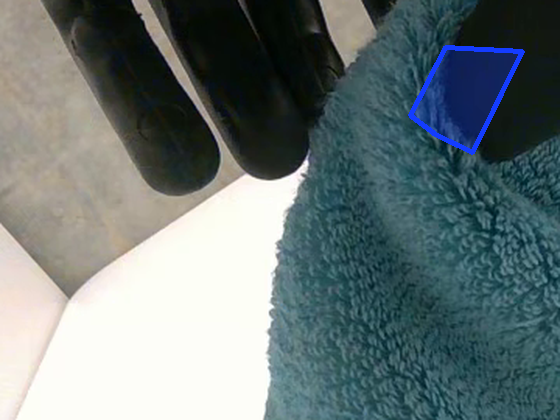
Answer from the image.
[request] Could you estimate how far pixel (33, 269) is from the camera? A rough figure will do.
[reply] around 28 inches
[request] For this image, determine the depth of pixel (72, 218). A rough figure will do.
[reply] around 29 inches
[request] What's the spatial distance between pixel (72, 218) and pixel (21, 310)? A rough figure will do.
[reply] around 5 inches
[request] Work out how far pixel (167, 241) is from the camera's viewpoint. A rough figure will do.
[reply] around 28 inches
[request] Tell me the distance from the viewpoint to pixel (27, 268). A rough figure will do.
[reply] around 28 inches
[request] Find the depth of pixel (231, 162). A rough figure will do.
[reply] around 29 inches
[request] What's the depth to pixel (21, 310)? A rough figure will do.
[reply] around 26 inches
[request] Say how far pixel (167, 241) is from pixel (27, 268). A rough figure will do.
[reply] around 6 inches
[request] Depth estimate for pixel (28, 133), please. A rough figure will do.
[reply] around 28 inches
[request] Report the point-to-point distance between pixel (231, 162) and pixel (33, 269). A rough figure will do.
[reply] around 10 inches
